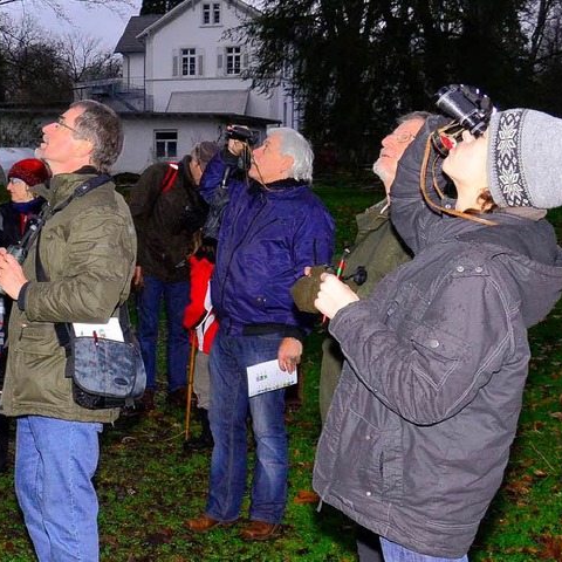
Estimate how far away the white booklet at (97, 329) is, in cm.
382.4
